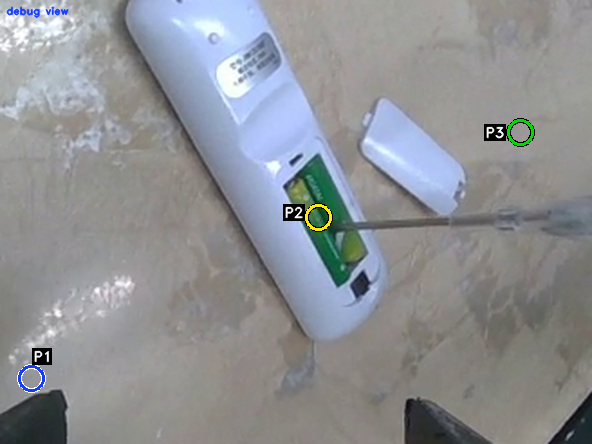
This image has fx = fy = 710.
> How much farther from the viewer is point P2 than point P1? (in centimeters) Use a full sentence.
Measured from the camera, point P2 sits behind point P1 by 5.1 cm.
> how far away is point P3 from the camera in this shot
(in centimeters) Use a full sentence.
Point P3 appears at a camera distance of 37.4 cm.
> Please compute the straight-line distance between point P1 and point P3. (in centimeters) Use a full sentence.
The 3D distance between point P1 and point P3 comes to 27.5 cm.
